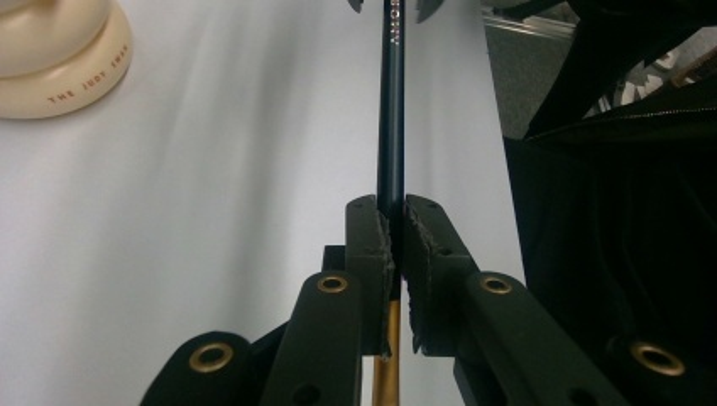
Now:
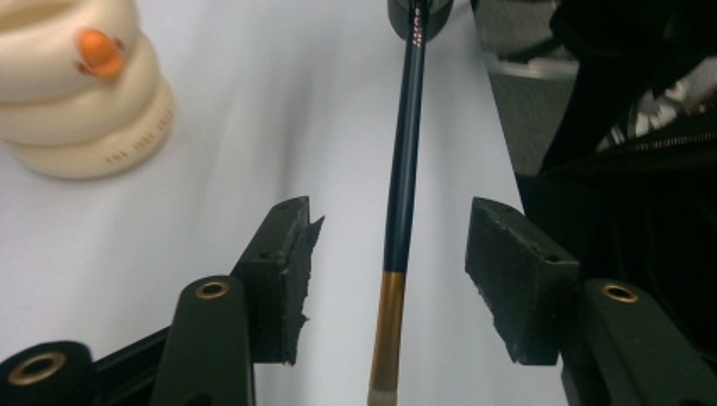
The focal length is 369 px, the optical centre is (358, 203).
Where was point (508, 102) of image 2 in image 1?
[498, 60]
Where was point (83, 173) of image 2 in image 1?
[22, 113]
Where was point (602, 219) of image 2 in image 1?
[584, 189]
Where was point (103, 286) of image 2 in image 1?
[52, 242]
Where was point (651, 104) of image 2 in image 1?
[640, 71]
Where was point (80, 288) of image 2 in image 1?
[24, 243]
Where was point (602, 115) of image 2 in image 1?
[596, 81]
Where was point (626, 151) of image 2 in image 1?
[616, 120]
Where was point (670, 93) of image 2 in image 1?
[660, 62]
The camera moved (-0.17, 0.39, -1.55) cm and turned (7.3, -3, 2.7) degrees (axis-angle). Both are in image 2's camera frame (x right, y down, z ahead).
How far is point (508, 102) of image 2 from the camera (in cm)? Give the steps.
Match in image 1: (498, 60)
Lens distortion: small
Without the rotation = (498, 60) rotated by (-7.3, 3, -2.7) degrees = (509, 103)
Parallax in x = 509 - 508 = 1 px, too small to triangulate
Depth by eye ≈ 126.1 cm
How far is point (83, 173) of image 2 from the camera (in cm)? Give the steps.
Match in image 1: (22, 113)
Lens distortion: small
Without the rotation = (22, 113) rotated by (-7.3, 3, -2.7) degrees = (59, 179)
Parallax in x = 59 - 83 = -24 px
Pixels from centre = 59 - 358 = -299 px
Depth = (focal length * move right - pixels from centre * move ahead) / parallax = (369 * (-0.17) - (-299) * (-1.55)) / (-24) = (-62.73 - 463.45) / (-24) = -526.18 / (-24) = 21.9 cm
